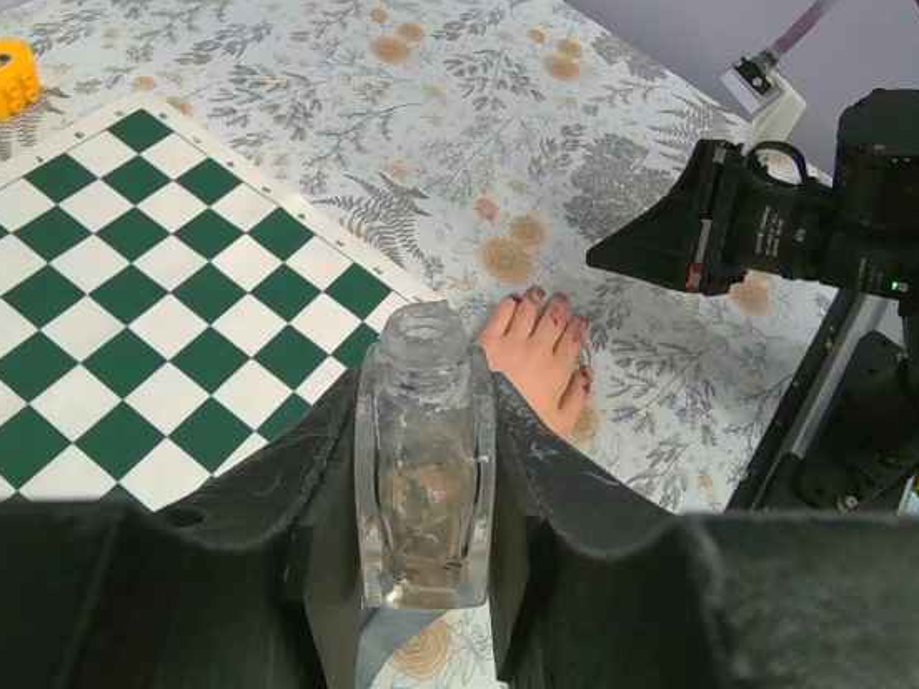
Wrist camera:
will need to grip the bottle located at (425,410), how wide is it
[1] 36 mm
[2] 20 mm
2
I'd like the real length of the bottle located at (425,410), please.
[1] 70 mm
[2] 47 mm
2
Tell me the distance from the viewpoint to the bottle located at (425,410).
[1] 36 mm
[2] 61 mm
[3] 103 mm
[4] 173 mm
3
